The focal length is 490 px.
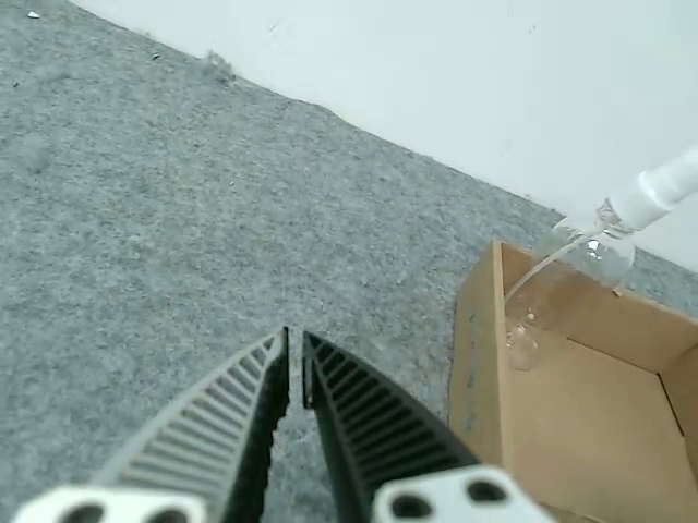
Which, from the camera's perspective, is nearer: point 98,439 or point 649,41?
point 98,439

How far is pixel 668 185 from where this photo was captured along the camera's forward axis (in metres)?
0.21

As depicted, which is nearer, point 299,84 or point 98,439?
point 98,439

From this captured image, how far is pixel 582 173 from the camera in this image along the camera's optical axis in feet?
1.35

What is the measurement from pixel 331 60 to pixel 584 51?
0.624ft

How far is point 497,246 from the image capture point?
28.4 cm

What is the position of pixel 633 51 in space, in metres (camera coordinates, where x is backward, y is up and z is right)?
(-0.342, 0.144, 0.204)

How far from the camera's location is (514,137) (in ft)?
1.35

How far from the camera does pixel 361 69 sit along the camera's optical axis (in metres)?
0.41

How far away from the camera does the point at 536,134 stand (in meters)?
0.40

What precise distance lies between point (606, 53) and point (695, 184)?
19.2cm

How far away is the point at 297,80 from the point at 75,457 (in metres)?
0.33

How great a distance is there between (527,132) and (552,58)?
6.1 centimetres

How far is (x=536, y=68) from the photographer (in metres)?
0.37

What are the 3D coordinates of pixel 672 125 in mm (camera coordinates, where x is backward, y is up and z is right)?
(-364, 99, 245)

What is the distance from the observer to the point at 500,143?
418 millimetres

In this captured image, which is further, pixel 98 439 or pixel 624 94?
pixel 624 94

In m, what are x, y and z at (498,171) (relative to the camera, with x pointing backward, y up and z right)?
(-0.434, 0.078, 0.141)

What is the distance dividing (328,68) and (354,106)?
0.04 meters

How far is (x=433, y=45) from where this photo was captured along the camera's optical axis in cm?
38.3

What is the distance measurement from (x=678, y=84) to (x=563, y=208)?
0.13m
